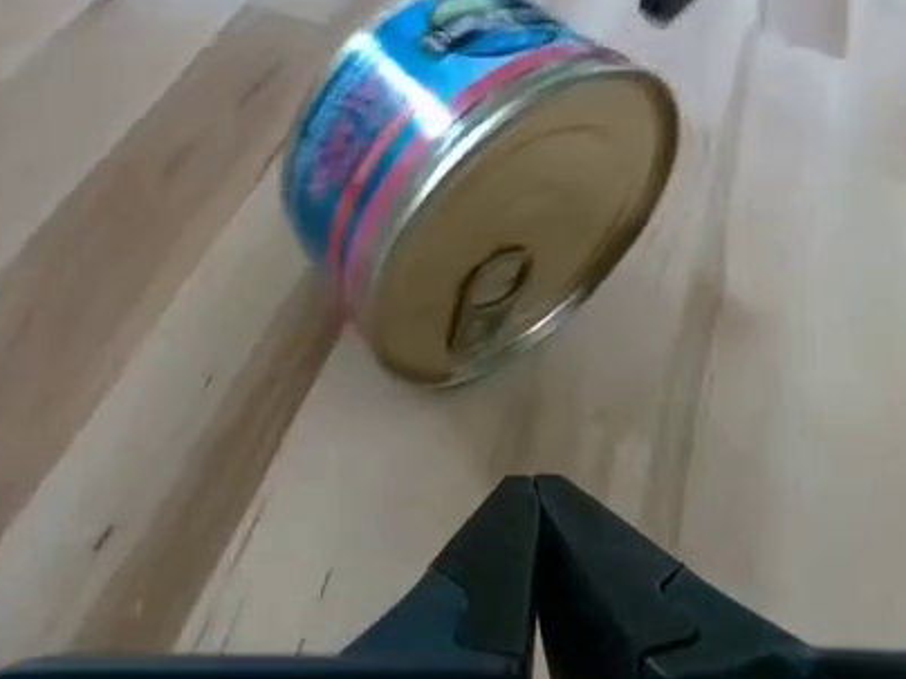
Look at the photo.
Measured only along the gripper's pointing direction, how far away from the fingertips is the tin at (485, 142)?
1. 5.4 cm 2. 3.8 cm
2
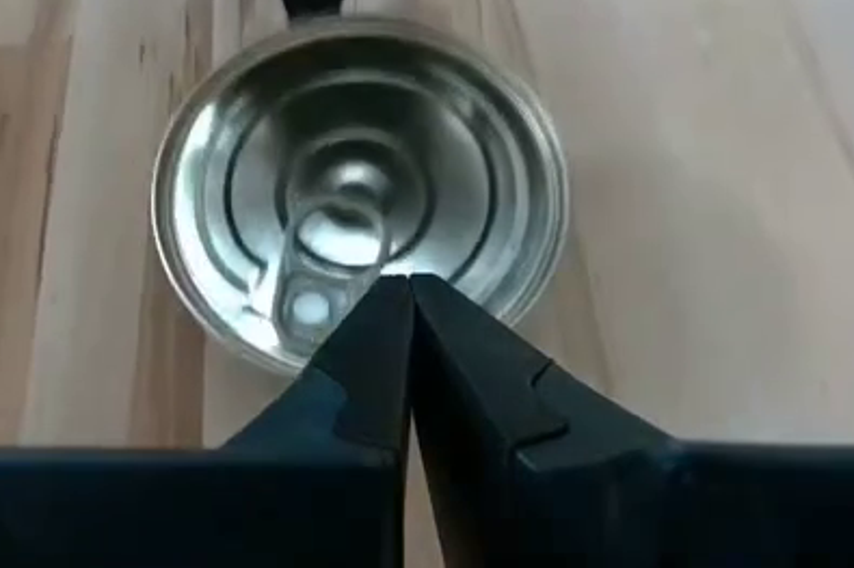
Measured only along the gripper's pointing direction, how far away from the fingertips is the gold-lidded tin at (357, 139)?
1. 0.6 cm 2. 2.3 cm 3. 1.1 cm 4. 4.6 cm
4
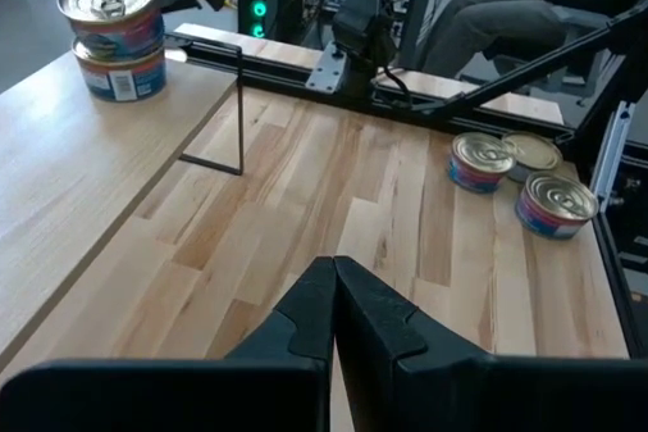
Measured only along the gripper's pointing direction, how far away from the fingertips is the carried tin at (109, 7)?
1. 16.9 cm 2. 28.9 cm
2
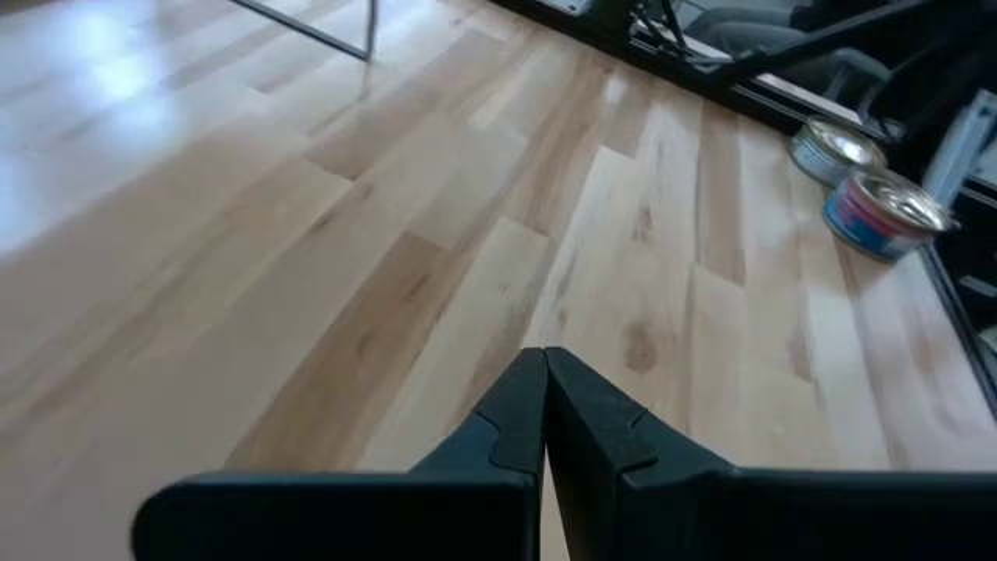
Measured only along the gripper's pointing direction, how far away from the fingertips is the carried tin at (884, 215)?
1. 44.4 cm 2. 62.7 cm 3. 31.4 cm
3
